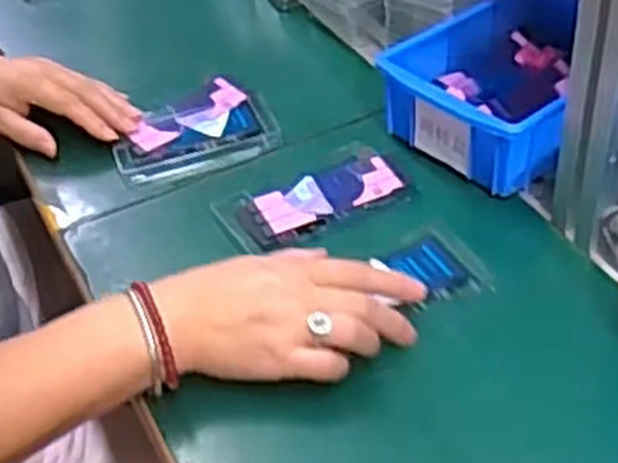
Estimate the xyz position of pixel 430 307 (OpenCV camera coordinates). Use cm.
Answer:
(7.6, 4.8, 58.4)

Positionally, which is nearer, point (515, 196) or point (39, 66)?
point (515, 196)

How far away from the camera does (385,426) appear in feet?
1.746

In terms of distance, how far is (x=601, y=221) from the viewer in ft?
1.972

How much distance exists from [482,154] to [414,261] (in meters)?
0.093

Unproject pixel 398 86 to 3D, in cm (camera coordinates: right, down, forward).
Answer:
(6.5, -10.4, 69.6)

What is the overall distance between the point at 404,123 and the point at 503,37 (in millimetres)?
110

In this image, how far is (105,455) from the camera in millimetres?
732

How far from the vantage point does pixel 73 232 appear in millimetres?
669

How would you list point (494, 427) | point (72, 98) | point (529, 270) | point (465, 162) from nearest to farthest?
point (494, 427) → point (529, 270) → point (465, 162) → point (72, 98)

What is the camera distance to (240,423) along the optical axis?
0.538m

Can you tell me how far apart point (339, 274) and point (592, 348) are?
156 millimetres

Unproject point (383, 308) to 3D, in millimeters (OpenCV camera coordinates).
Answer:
(43, 46, 550)

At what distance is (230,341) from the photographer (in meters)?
0.530

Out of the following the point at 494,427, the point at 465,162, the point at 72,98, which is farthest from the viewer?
the point at 72,98

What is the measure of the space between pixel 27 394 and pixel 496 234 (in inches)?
12.66

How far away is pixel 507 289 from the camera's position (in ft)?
1.952

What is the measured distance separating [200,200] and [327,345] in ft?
0.648

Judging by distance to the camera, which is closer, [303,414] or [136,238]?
[303,414]

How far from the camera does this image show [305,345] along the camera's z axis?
0.525 m

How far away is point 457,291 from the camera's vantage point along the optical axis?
1.943ft

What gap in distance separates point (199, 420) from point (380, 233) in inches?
7.29

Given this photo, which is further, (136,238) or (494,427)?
(136,238)
